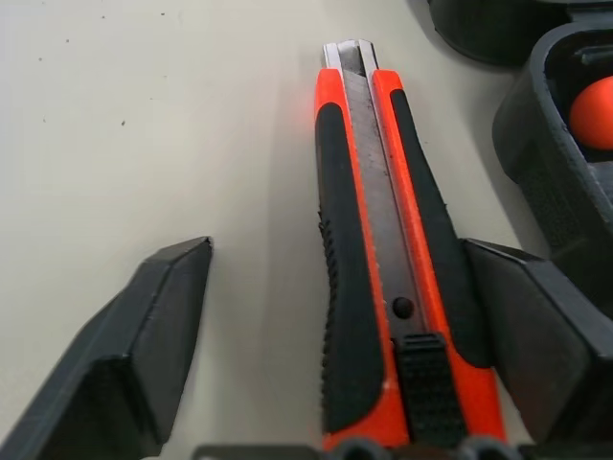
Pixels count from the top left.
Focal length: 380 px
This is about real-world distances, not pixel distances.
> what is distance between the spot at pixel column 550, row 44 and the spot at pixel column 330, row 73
2.4 in
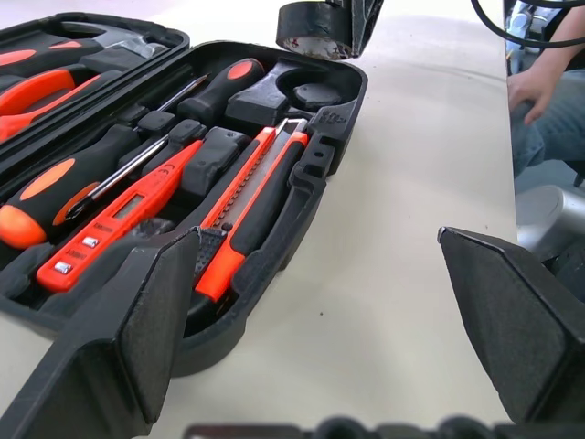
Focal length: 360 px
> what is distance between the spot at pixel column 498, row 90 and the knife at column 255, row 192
10.1 in
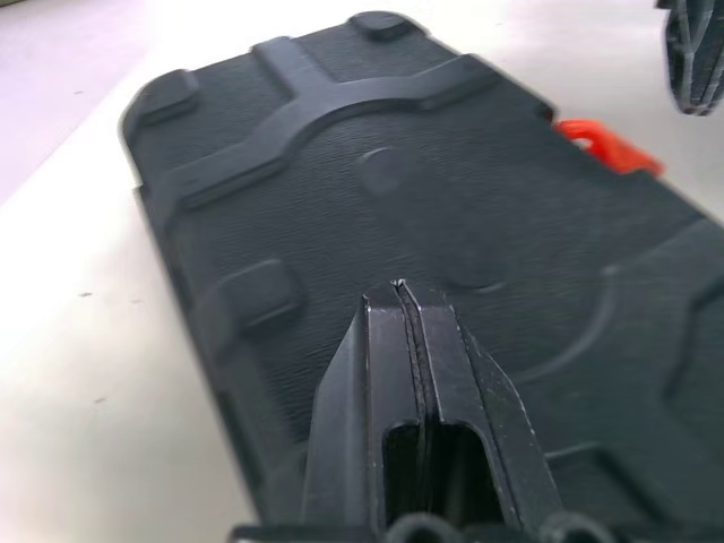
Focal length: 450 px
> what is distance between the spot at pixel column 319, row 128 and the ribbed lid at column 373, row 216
1.6 in
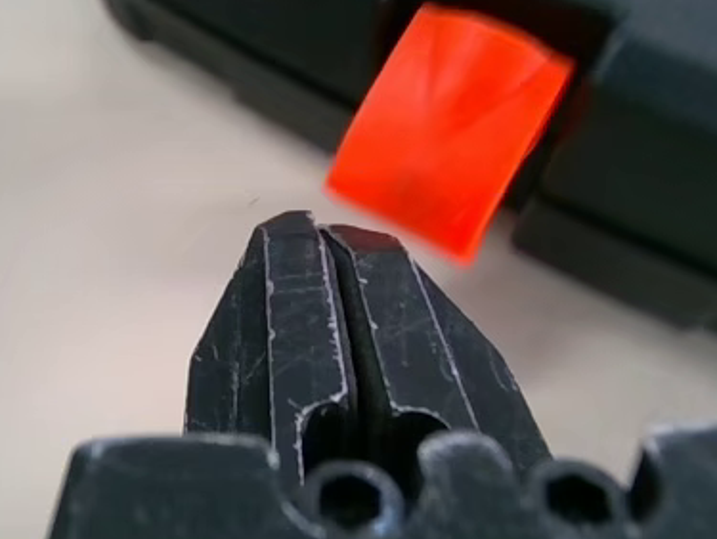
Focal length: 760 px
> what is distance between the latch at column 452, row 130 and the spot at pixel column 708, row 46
1.6 in
